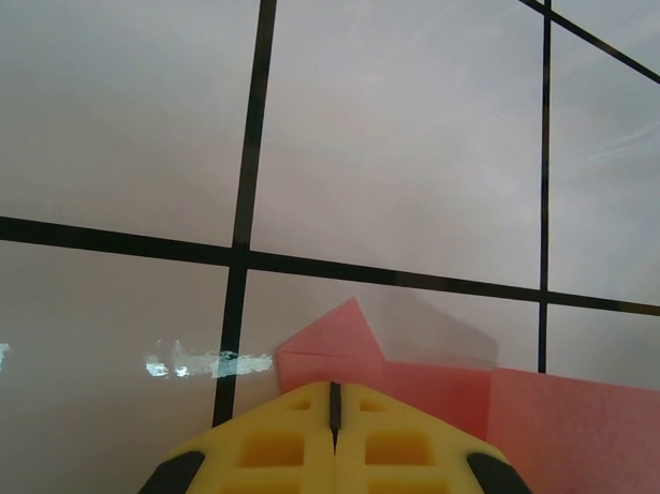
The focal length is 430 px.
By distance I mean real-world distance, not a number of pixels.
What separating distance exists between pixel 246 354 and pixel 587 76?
15.8cm

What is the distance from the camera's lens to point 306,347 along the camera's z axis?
0.096m

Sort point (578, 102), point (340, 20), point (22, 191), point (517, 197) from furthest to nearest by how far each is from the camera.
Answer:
1. point (578, 102)
2. point (517, 197)
3. point (340, 20)
4. point (22, 191)

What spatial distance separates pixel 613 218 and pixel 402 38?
0.107m

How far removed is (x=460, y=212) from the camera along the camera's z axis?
12.2 cm

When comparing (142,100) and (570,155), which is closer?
(142,100)

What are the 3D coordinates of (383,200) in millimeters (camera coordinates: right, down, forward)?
(14, -12, 109)

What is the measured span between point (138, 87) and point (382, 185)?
0.196 ft

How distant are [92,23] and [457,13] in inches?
3.94

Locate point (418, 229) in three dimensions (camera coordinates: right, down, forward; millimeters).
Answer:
(24, -5, 114)

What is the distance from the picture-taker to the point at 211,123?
9.0 cm

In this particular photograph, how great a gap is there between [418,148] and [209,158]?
0.057 m

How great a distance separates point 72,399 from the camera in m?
0.074

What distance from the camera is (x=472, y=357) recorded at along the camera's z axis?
0.391 ft

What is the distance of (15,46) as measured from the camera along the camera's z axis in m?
0.075

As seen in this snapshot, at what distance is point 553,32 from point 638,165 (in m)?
0.065

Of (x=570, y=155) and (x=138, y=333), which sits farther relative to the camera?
(x=570, y=155)

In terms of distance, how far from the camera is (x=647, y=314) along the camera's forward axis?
0.539ft

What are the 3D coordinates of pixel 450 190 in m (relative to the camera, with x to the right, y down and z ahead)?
(0.034, -0.016, 0.120)

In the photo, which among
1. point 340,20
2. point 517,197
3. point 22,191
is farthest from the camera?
point 517,197

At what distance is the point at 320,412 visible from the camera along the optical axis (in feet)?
0.253

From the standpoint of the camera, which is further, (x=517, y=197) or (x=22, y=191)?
(x=517, y=197)

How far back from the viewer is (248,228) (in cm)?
9.2
